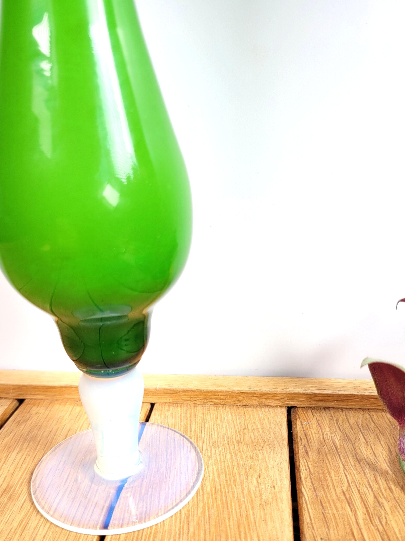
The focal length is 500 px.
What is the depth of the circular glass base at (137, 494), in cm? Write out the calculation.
Edges: (31, 491), (203, 467)
Physical span ≈ 9.3 cm
Span in pixels = √((203 - 31)² + (491 - 467)²) = 174 px
Distance = focal length × physical span / span in pixels = 500 × 9.3 / 174 = 26.7 cm
